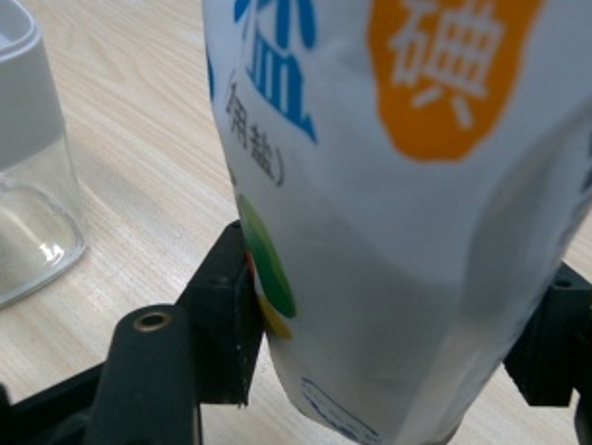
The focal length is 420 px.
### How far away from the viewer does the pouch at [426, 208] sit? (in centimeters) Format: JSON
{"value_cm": 4.6}

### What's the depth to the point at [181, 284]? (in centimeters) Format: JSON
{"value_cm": 20.4}

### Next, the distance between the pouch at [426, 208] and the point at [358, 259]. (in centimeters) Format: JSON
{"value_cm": 1.2}

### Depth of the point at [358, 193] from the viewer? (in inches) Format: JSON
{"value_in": 1.9}

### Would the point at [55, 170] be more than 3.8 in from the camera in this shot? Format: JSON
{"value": true}

